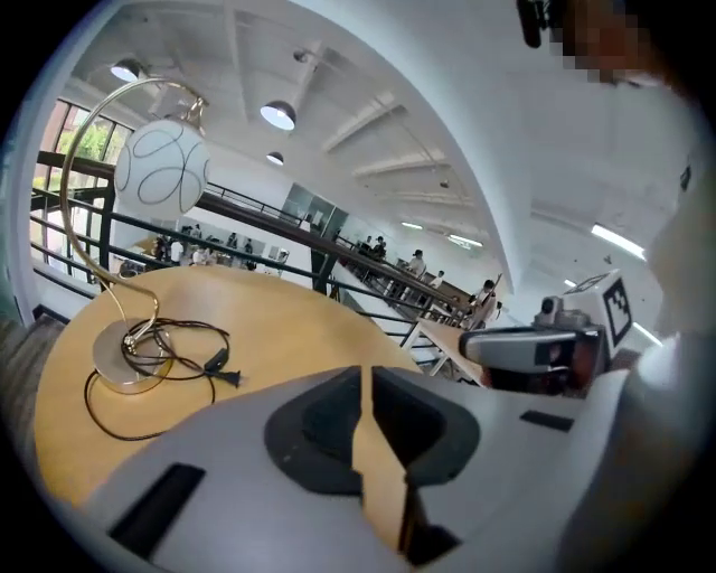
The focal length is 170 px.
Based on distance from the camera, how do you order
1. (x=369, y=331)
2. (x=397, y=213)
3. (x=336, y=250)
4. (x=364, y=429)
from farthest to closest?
(x=397, y=213), (x=336, y=250), (x=369, y=331), (x=364, y=429)

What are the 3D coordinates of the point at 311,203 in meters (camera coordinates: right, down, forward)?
(-1.744, -2.995, 5.590)

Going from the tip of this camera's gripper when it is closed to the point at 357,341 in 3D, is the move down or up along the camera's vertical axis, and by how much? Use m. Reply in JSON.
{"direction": "down", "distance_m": 0.153}

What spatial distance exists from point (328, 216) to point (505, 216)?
5548 mm

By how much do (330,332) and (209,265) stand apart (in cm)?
54.5

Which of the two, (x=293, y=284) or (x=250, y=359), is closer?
(x=250, y=359)

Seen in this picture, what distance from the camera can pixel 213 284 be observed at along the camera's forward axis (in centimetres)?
44.6

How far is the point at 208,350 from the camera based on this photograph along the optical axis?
25.4cm

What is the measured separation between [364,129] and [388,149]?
766 mm

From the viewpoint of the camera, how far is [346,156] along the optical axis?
4.530 meters

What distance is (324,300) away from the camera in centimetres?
81.1

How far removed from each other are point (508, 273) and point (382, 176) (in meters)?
4.424

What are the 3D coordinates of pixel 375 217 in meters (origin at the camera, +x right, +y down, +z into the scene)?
(0.577, -2.599, 6.107)

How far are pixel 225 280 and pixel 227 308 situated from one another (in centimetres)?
17.6

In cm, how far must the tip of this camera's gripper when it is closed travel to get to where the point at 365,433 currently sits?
29.5

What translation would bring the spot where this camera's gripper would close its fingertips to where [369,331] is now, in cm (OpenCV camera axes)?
(3.5, 14.9, 61.9)

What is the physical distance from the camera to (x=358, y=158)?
4.399 m

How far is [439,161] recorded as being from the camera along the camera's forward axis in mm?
2741

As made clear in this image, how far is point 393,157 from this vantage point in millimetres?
3658

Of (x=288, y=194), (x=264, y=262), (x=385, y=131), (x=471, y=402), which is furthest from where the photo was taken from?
(x=288, y=194)

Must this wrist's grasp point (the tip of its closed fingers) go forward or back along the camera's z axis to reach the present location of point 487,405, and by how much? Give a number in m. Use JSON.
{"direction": "back", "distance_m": 0.063}

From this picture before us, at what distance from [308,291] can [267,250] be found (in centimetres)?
561.9

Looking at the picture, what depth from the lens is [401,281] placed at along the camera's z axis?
4.705ft

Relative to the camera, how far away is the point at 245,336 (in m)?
0.353

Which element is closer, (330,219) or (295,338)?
(295,338)

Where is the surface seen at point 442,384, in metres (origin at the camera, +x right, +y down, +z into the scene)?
(0.040, 0.048, 0.071)

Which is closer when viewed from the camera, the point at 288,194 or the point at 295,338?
the point at 295,338
